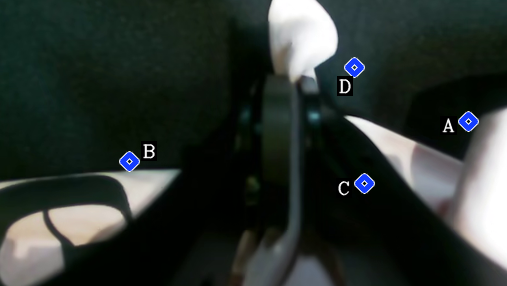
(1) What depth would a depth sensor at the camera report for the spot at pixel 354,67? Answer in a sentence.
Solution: The camera is 11.6 cm from the spot at pixel 354,67.
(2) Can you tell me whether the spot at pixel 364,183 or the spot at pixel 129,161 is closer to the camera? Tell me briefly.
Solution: The spot at pixel 364,183, it seems.
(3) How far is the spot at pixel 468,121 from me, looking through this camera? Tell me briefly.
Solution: Looks like 11.9 cm.
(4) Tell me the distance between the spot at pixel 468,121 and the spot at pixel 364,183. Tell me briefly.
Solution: Approximately 7.3 cm.
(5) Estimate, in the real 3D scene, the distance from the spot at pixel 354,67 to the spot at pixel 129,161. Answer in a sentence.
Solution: My estimate is 8.5 cm.
